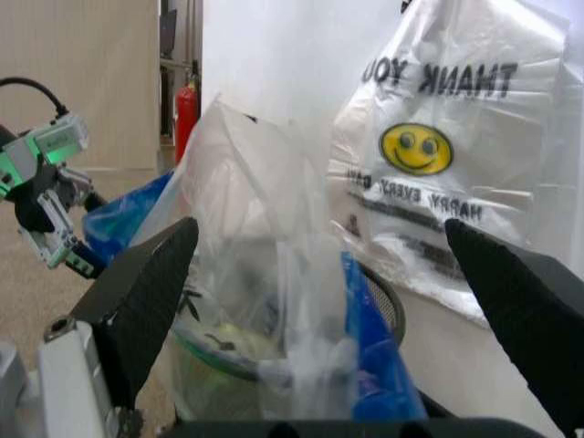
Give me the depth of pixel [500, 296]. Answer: about 9.5 cm
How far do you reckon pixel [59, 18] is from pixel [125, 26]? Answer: about 33.6 cm
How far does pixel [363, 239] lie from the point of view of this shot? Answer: about 51.9 cm
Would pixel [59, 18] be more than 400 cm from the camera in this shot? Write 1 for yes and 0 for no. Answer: 0
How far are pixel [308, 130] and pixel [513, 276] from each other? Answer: about 59.7 cm
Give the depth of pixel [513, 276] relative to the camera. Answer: about 9.0 cm
